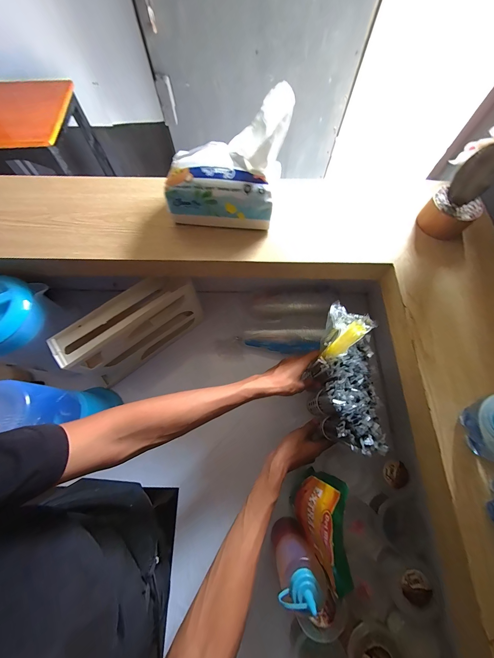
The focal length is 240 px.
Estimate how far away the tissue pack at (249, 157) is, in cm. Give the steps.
Edges: (268, 93), (267, 230)
Physical size: about 21.1 cm
Size in the image = sqrt((268 - 267)^2 + (230 - 93)^2) = 137 px
Distance from the camera = focal length * physical size / size in the image = 240 * 21.1 / 137 = 37.0 cm
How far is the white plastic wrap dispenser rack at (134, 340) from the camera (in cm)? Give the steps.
Edges: (62, 369), (192, 284)
Physical size: about 37.1 cm
Size in the image = sqrt((192 - 62)^2 + (369 - 284)^2) = 155 px
Distance from the camera = focal length * physical size / size in the image = 240 * 37.1 / 155 = 57.4 cm
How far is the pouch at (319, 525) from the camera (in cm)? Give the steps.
Edges: (331, 475), (338, 598)
Physical size: about 20.8 cm
Size in the image = sqrt((338 - 331)^2 + (598 - 475)^2) = 123 px
Distance from the camera = focal length * physical size / size in the image = 240 * 20.8 / 123 = 40.6 cm
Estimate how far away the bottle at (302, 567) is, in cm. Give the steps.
Edges: (293, 518), (304, 613)
Physical size: about 16.4 cm
Size in the image = sqrt((304 - 293)^2 + (613 - 518)^2) = 96 px
Distance from the camera = focal length * physical size / size in the image = 240 * 16.4 / 96 = 41.0 cm
